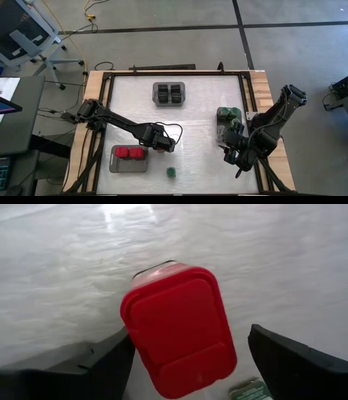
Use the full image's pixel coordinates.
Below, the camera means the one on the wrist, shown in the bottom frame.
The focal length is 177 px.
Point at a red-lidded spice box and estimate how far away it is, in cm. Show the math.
Location: (179, 332)
Endpoints: (134, 345), (223, 307)
Apparent span = sqrt((223 - 134)^2 + (345 - 307)^2) = 97 px
Physical span: about 4.7 cm
Depth = focal length * physical span / apparent span = 177 * 4.7 / 97 = 8.6 cm
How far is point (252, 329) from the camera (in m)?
0.102
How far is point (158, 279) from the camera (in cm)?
8.0
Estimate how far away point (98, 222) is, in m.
0.132
